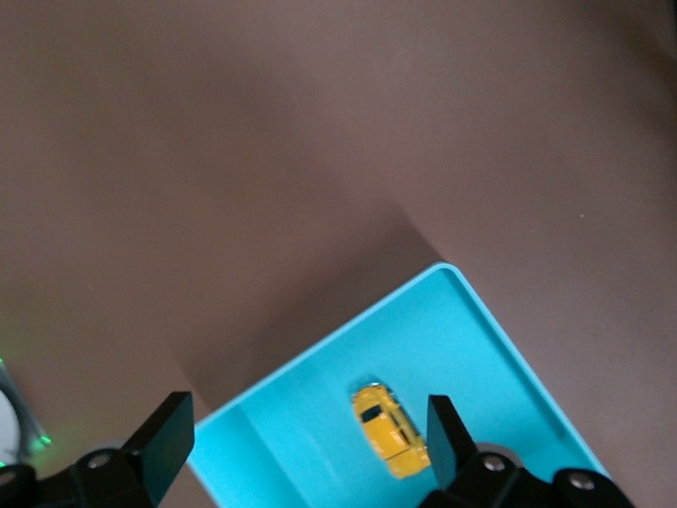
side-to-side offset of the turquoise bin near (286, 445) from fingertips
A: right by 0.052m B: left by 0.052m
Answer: B: left by 0.052m
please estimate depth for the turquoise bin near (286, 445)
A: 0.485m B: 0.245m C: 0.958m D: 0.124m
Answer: A: 0.485m
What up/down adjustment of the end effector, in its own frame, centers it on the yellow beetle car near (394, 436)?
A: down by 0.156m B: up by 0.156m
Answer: A: down by 0.156m
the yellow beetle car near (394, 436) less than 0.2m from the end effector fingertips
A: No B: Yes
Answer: A: No
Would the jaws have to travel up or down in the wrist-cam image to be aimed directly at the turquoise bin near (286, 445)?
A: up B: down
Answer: B: down
